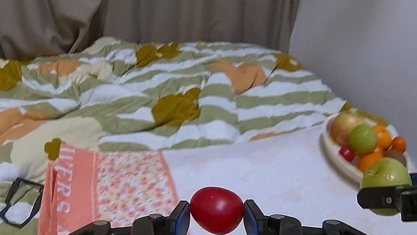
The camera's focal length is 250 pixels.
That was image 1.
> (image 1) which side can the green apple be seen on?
right
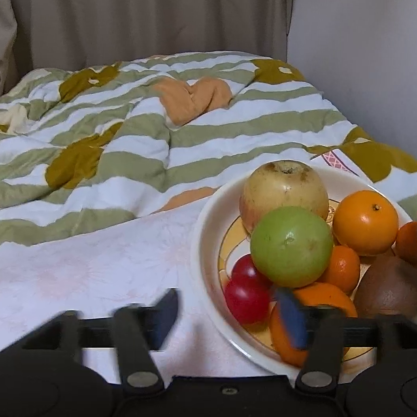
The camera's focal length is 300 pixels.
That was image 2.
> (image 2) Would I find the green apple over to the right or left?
right
